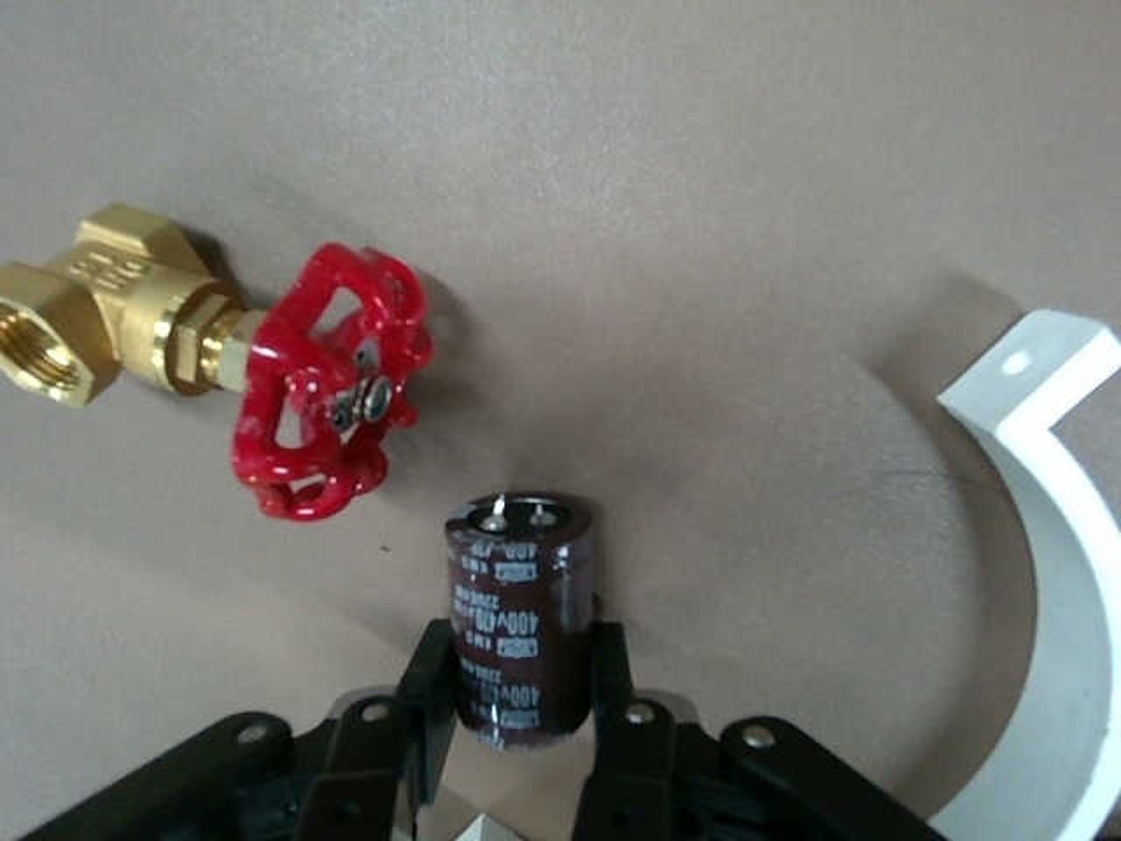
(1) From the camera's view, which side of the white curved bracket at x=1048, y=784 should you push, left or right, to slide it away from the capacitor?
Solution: left
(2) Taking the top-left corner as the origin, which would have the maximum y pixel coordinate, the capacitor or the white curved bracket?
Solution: the white curved bracket
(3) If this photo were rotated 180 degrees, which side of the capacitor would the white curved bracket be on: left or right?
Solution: left
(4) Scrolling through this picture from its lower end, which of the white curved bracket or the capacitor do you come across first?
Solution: the white curved bracket
